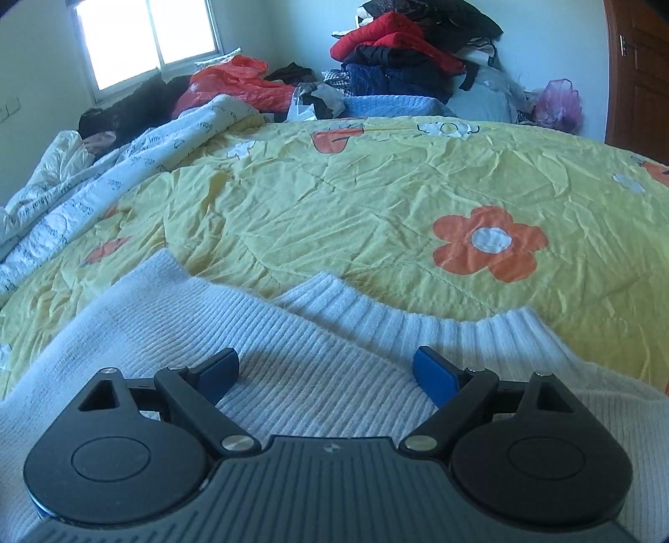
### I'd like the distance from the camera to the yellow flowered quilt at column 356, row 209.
0.278m.

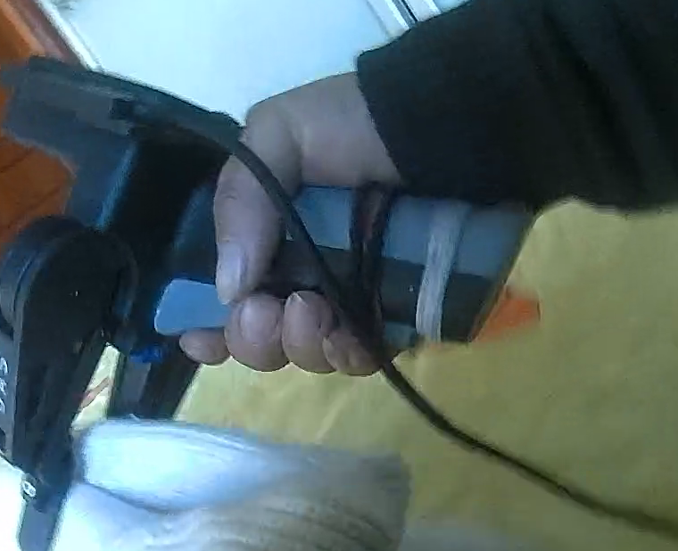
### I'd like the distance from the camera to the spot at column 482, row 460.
0.283m.

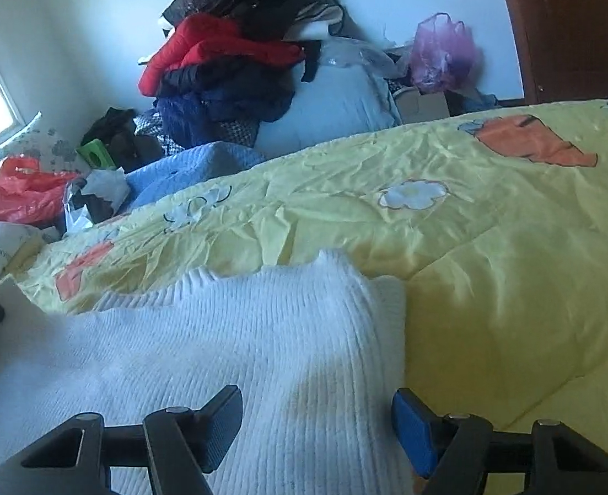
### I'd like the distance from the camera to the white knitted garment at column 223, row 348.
0.224m.

